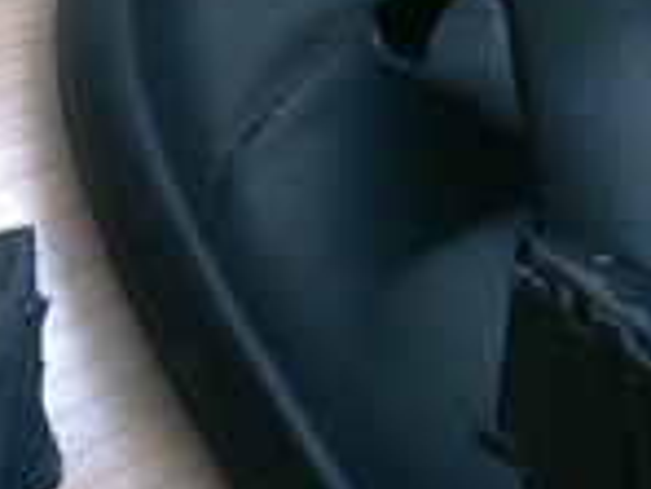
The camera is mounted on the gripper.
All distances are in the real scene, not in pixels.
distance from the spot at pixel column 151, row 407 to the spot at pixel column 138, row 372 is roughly 6 mm
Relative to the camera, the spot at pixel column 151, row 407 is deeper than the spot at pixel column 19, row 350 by 59 mm.
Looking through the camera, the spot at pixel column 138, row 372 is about 148 mm away.
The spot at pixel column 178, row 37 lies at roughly 157 mm from the camera.
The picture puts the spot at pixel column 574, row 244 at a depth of 125 mm.
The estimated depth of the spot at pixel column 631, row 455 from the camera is 85 mm.
